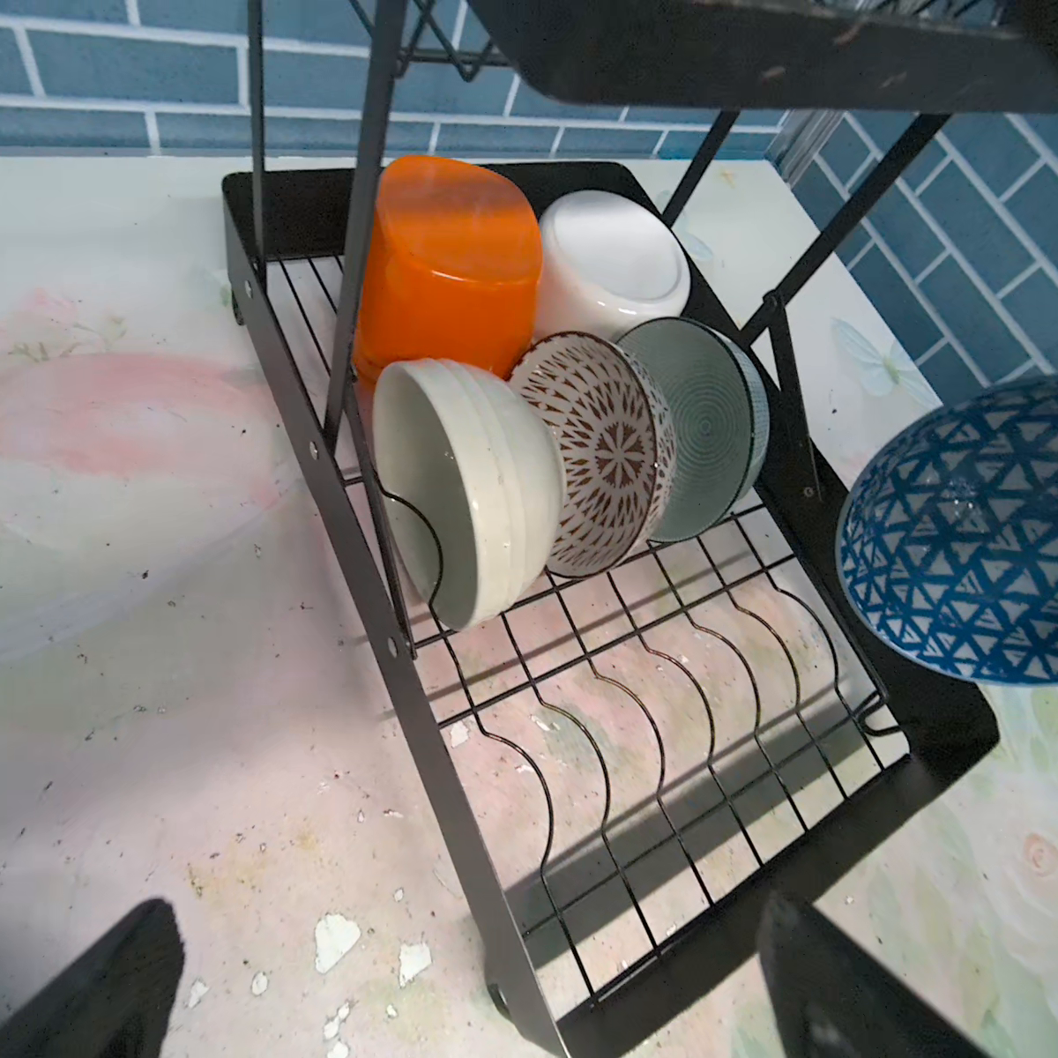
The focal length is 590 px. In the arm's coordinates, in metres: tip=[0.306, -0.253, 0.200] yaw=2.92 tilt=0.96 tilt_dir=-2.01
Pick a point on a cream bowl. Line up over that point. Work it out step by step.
Cream bowl: at (465, 450)
Spot straight below the gripper: (340, 890)
Gap right in the picture ≈ 0.020 m
Gap up in the picture ≈ 0.135 m
Picture right, in the arm's axes = (cos(yaw), sin(yaw)) = (cos(2.92), sin(2.92)) = (-0.976, 0.220)
Picture up, in the arm's axes = (-sin(yaw), cos(yaw)) = (-0.220, -0.976)
Move = gap right · picture right + gap up · picture up = 0.020 · (-0.976, 0.220) + 0.135 · (-0.220, -0.976) = (-0.049, -0.127) m
Goal = tip + move = (0.306, -0.253) + (-0.049, -0.127) = (0.257, -0.380) m
Length of the move = √((-0.049)² + (-0.127)²) = 0.136 m
Lined up before the move (within 0.02 m)? 0.136 ≥ 0.02, so no
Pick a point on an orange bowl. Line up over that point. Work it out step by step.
Orange bowl: at (454, 244)
Spot straight below the gripper: (340, 890)
Gap right in the picture ≈ 0.019 m
Gap up in the picture ≈ 0.254 m
Picture right, in the arm's axes = (cos(yaw), sin(yaw)) = (cos(2.92), sin(2.92)) = (-0.976, 0.220)
Picture up, in the arm's axes = (-sin(yaw), cos(yaw)) = (-0.220, -0.976)
Move = gap right · picture right + gap up · picture up = 0.019 · (-0.976, 0.220) + 0.254 · (-0.220, -0.976) = (-0.074, -0.244) m
Goal = tip + move = (0.306, -0.253) + (-0.074, -0.244) = (0.232, -0.497) m
Length of the move = √((-0.074)² + (-0.244)²) = 0.255 m
Lined up before the move (within 0.02 m)? 0.255 ≥ 0.02, so no
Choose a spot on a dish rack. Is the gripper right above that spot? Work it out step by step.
Dish rack: at (672, 740)
Spot straight below the gripper: (340, 890)
Gap right in the picture ≈ 0.173 m
Gap up in the picture ≈ 0.067 m
Picture right, in the arm's axes = (cos(yaw), sin(yaw)) = (cos(2.92), sin(2.92)) = (-0.976, 0.220)
Picture up, in the arm's axes = (-sin(yaw), cos(yaw)) = (-0.220, -0.976)
Move = gap right · picture right + gap up · picture up = 0.173 · (-0.976, 0.220) + 0.067 · (-0.220, -0.976) = (-0.184, -0.027) m
Goal = tip + move = (0.306, -0.253) + (-0.184, -0.027) = (0.122, -0.280) m
Length of the move = √((-0.184)² + (-0.027)²) = 0.186 m
Lined up (within 0.02 m)? 0.186 ≥ 0.02, so no
